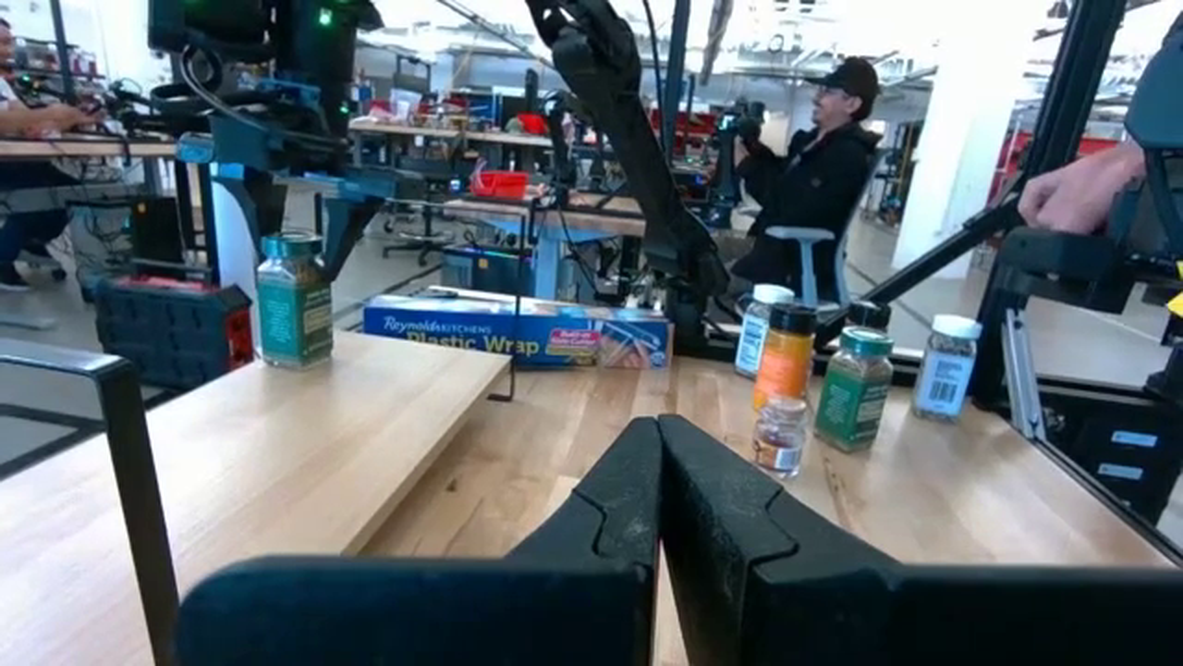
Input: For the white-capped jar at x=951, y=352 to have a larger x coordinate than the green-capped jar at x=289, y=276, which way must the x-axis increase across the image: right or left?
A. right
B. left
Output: A
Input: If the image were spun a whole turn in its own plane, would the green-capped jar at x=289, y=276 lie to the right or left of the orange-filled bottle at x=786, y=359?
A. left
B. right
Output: A
